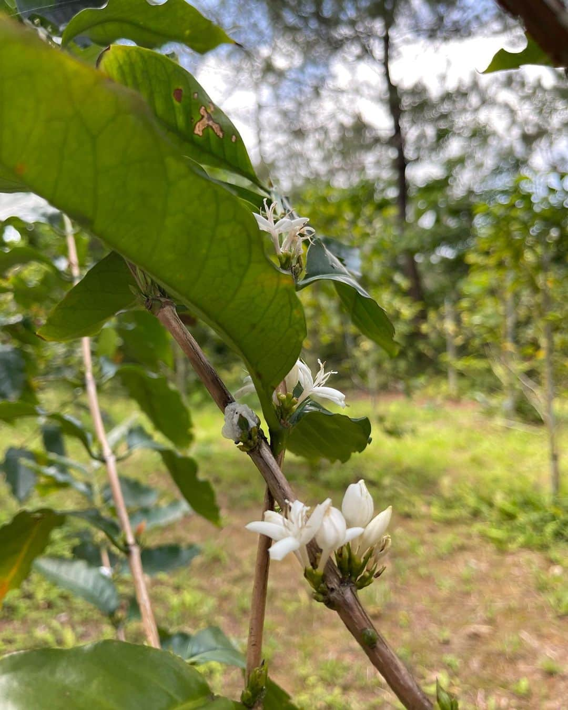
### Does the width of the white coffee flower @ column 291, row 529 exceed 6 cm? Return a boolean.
False

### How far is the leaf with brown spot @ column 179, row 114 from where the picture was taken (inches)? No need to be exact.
About 12 in

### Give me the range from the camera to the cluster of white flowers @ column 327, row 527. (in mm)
About 269 mm

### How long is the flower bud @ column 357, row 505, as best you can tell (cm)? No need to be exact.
About 2 cm

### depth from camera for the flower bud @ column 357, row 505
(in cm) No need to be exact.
About 30 cm

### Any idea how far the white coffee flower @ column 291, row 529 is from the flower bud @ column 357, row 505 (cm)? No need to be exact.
About 4 cm

